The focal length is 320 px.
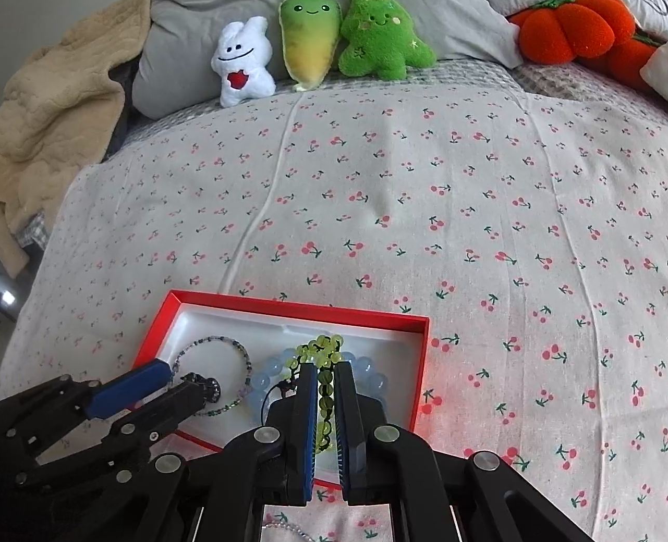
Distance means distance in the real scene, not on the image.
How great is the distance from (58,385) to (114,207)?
41.0 centimetres

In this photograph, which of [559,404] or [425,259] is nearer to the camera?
[559,404]

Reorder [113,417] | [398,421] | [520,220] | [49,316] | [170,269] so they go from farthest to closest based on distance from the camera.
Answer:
1. [49,316]
2. [170,269]
3. [520,220]
4. [113,417]
5. [398,421]

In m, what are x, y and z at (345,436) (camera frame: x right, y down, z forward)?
(0.003, 0.041, 0.073)

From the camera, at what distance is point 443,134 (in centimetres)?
30.7

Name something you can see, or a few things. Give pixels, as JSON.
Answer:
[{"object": "yellow-green bead bracelet", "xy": [322, 348]}, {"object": "clear bead bracelet", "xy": [310, 540]}, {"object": "blue bracelet", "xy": [366, 364]}]

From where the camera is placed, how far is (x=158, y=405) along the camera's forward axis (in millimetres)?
127

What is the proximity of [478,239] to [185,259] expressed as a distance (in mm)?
276

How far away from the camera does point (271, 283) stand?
0.26m

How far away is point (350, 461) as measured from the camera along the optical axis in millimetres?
64

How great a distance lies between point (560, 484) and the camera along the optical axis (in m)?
0.12

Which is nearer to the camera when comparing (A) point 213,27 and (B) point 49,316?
(B) point 49,316

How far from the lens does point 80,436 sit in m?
0.20

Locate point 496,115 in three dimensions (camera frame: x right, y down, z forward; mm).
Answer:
(187, -181, 305)

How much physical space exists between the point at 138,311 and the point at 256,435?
0.888 feet

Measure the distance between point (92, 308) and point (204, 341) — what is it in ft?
0.73

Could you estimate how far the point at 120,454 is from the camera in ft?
0.30

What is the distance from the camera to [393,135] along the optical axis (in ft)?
1.03
